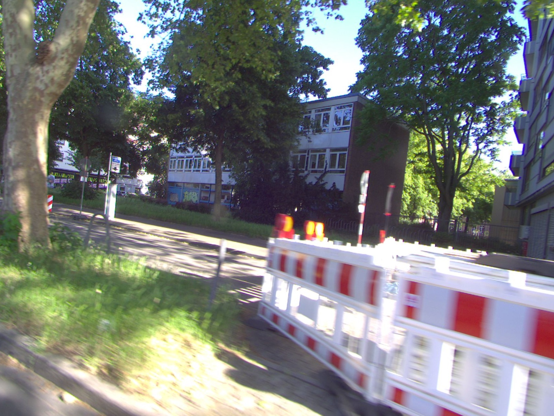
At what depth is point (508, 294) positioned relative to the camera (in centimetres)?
213

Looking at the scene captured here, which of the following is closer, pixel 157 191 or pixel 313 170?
pixel 313 170

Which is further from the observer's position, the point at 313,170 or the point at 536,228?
the point at 313,170

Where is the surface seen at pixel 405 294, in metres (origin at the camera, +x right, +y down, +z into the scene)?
(2.92, 1.91, 7.90)

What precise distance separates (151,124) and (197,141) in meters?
4.92

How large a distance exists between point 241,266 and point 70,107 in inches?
851

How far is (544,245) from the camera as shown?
15.6 m

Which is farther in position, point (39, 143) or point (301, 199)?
point (301, 199)

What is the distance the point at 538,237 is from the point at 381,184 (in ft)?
57.8

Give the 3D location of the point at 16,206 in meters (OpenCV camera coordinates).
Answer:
(-3.93, -0.02, 4.96)

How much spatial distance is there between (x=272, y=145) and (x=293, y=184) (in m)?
8.46

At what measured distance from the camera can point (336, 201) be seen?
91.8ft

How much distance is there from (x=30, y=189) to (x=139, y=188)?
70625 mm

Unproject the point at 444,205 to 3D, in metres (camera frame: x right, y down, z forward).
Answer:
(14.32, -0.21, 30.05)

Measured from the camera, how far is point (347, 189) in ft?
98.5

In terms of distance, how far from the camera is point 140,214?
65.1ft

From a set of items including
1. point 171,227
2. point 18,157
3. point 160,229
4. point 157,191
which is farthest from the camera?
point 157,191

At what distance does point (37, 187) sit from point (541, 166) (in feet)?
76.7

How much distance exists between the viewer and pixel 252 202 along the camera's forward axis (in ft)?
92.5

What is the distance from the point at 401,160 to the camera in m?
36.8

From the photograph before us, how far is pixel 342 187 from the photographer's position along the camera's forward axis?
30.4 meters

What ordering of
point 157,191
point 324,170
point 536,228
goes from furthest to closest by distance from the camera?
point 157,191 > point 324,170 > point 536,228

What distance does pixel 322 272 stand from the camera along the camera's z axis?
3236 mm
